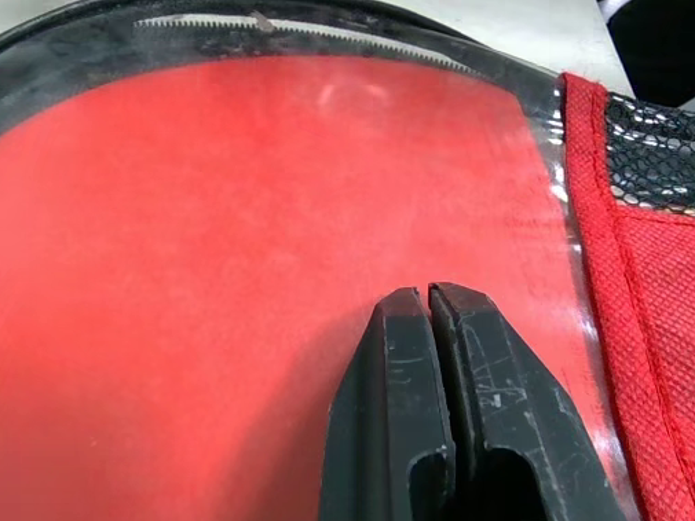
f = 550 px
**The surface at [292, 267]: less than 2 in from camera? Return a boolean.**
false

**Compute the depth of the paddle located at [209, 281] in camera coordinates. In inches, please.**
Looks like 4.3 in.

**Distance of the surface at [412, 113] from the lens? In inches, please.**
Roughly 5.5 in from the viewpoint.

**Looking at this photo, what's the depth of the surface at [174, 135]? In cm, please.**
I'd say 12.6 cm.

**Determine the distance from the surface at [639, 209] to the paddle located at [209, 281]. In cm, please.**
Roughly 10.1 cm.

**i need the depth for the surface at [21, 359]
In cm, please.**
The depth is 9.8 cm.

